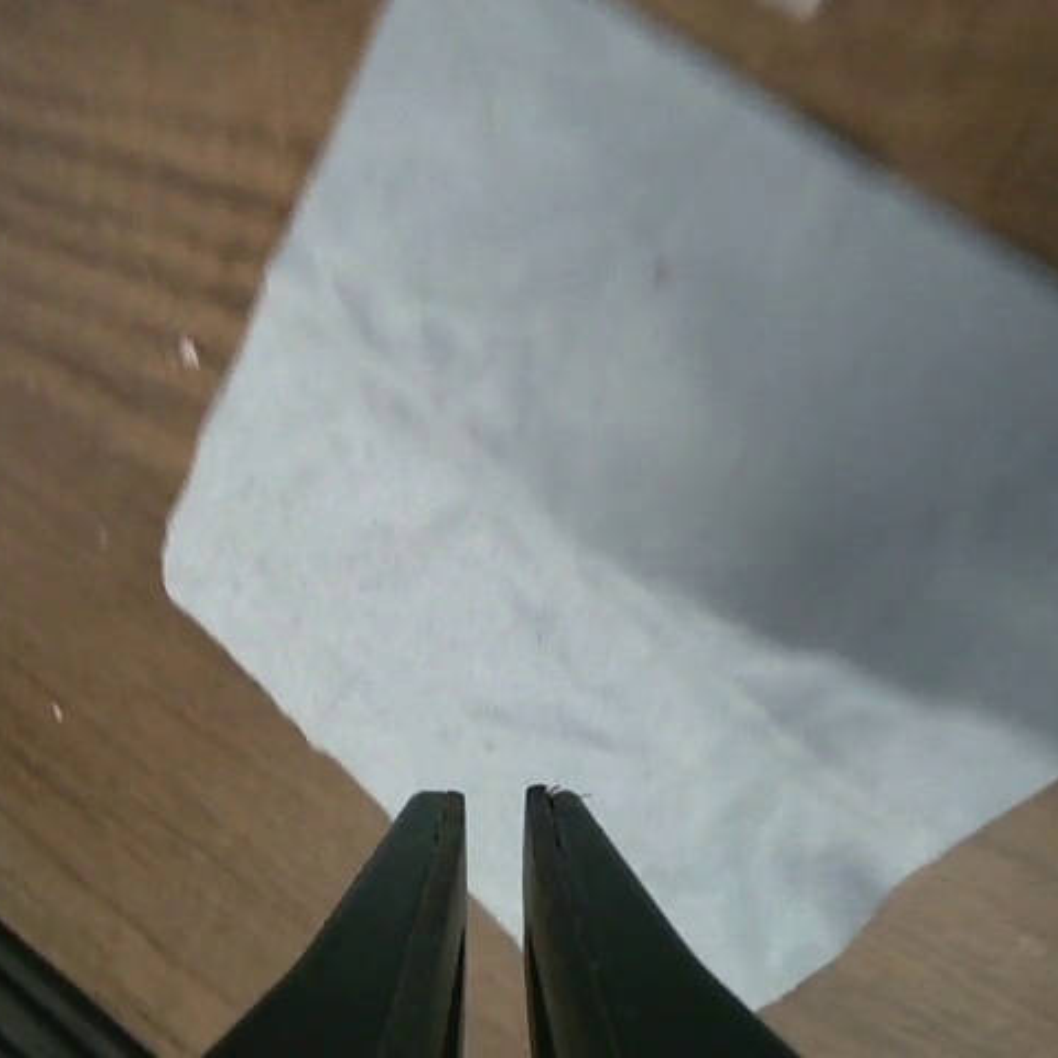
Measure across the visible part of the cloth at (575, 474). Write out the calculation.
Physical span ≈ 14.0 cm
Edge pixels: (265, 281), (1056, 774)
Apparent span = √((1056 - 265)² + (774 - 281)²) = 932 px
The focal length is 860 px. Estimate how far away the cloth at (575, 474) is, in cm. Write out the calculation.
Depth = focal length × physical span / apparent span = 860 × 14.0 / 932 = 12.9 cm
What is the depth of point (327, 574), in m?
0.16
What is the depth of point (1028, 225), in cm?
9.6
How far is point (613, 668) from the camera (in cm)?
13.6
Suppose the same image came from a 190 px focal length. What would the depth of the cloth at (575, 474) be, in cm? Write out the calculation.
Depth = focal length × physical span / apparent span = 190 × 14.0 / 932 = 2.9 cm
